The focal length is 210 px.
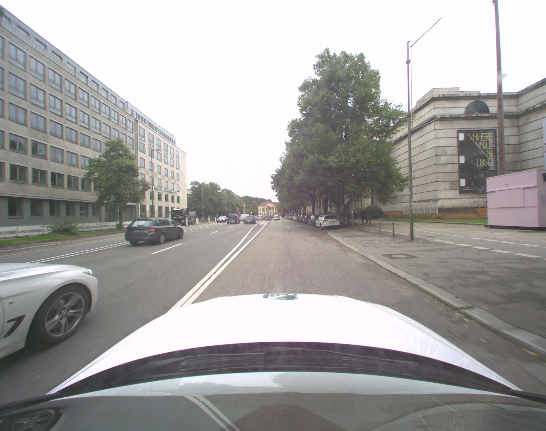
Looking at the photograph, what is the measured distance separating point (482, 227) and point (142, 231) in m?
19.3

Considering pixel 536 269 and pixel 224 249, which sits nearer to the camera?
pixel 536 269

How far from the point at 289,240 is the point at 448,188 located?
25816 mm

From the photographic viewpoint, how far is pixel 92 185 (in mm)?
30268

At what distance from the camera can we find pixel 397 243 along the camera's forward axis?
9.22 metres

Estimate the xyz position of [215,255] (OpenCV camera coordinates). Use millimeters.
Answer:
(-2116, 1477, 7882)

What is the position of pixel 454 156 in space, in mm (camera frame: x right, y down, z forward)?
(22715, -7270, 26008)

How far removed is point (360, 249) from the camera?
27.6 ft

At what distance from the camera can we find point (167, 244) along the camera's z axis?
11.5m

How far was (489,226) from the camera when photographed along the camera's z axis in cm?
1297

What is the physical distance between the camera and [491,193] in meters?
12.8

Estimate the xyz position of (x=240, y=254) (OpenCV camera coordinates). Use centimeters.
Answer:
(-125, 149, 809)

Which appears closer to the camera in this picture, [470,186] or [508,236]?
[508,236]

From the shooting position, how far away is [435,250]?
717cm

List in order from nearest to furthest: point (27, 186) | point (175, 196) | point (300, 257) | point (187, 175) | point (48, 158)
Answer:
point (300, 257), point (27, 186), point (48, 158), point (175, 196), point (187, 175)

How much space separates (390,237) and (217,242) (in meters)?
9.37

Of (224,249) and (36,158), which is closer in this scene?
(224,249)

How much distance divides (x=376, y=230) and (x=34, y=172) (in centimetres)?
3631

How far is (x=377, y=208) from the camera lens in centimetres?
3460

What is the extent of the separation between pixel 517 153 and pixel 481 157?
451 cm

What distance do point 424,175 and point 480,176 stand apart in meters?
5.84

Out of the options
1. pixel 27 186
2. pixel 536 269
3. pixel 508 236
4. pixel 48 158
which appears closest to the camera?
pixel 536 269

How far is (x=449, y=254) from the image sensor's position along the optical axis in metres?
6.51
